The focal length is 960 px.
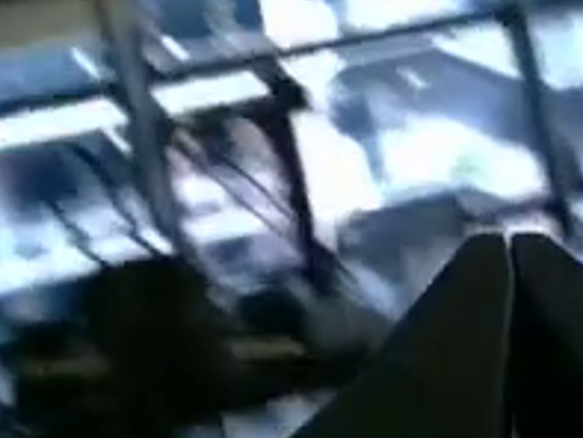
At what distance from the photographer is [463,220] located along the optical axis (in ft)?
11.184

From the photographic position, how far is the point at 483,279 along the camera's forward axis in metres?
0.091

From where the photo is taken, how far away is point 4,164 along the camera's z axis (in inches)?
127.61

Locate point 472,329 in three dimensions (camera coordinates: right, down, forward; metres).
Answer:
(0.015, 0.009, 0.079)

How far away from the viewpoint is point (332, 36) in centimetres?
333.9

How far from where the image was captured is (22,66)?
10.635 feet

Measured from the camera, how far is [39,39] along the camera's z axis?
3.242 m

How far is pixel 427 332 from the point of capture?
3.14 inches

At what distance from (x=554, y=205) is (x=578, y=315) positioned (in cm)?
348.1

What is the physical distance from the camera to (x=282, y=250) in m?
3.332

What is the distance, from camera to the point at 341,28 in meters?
3.348

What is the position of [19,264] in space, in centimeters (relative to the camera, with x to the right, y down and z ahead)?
(-85.9, 13.6, 325.0)

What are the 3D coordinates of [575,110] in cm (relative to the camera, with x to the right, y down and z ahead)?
(105.6, -39.8, 344.3)
